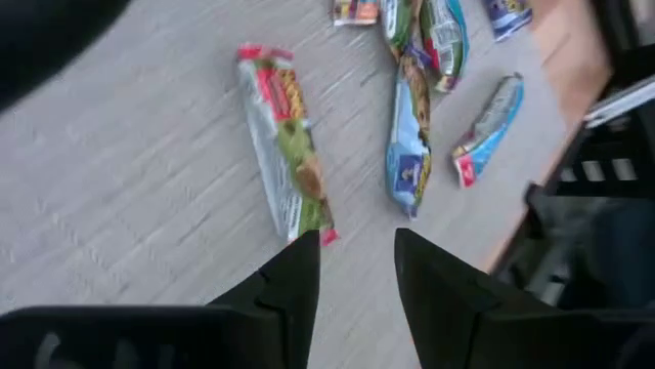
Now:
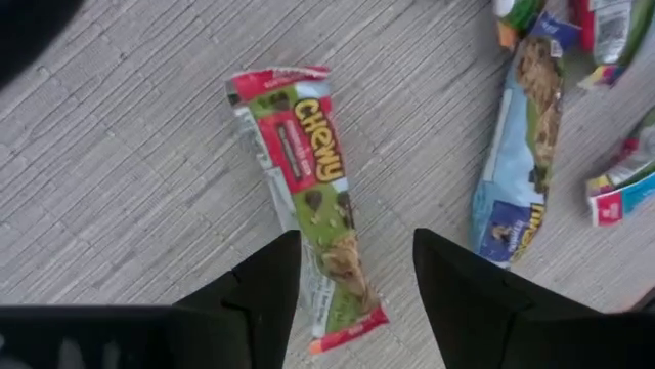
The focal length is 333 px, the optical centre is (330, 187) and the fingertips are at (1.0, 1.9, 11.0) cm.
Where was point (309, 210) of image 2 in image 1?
[287, 135]
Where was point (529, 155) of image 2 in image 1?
[416, 122]
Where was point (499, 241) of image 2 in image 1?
[406, 179]
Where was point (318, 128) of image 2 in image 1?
[291, 84]
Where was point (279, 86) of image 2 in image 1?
[267, 56]
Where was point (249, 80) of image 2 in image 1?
[250, 48]
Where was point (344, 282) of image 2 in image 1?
[310, 190]
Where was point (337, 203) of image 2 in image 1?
[306, 135]
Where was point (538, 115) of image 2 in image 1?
[417, 99]
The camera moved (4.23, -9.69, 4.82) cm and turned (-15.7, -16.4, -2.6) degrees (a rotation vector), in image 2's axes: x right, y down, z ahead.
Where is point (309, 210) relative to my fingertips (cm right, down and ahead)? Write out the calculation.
Same point in image 1: (287, 135)
Lens distortion: small
Corrected for the turn = (287, 135) rotated by (15.7, 16.4, 2.6) degrees = (389, 34)
Disparity in y = 34 - 210 = -176 px
Pixels from centre = 34 - 187 = -153 px
Depth = (focal length * move down - pixels from centre * move ahead) / disparity = (333 * (-9.69) - (-153) * 4.82) / (-176) = (-3226.77 - (-737.46)) / (-176) = -2489.31 / (-176) = 14.1 cm
Right of the camera = (x - centre x) * depth / focal length = (309 - 330) * 14.1 / 333 = -0.9 cm
Down from the camera = (y - centre y) * depth / focal length = (210 - 187) * 14.1 / 333 = 1.0 cm
Offset = (right, down, depth) - fingertips = (-0.9, 1.0, 14.1) - (1.0, 1.9, 11.0) = (-1.9, -0.9, 3.1) cm
Between the fingers? no
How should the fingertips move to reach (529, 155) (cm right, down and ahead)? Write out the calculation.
Same point in image 1: (416, 122)
Lens distortion: small
Corrected for the turn = (416, 122) rotated by (15.7, 16.4, 2.6) degrees = (552, 9)
Disparity in y = 9 - 155 = -146 px
Pixels from centre = 9 - 187 = -178 px
Depth = (focal length * move down - pixels from centre * move ahead) / disparity = (333 * (-9.69) - (-178) * 4.82) / (-146) = (-3226.77 - (-857.96)) / (-146) = -2368.81 / (-146) = 16.2 cm
Right of the camera = (x - centre x) * depth / focal length = (529 - 330) * 16.2 / 333 = 9.7 cm
Down from the camera = (y - centre y) * depth / focal length = (155 - 187) * 16.2 / 333 = -1.6 cm
Offset = (right, down, depth) - fingertips = (9.7, -1.6, 16.2) - (1.0, 1.9, 11.0) = (8.7, -3.5, 5.2) cm
Between the fingers? no
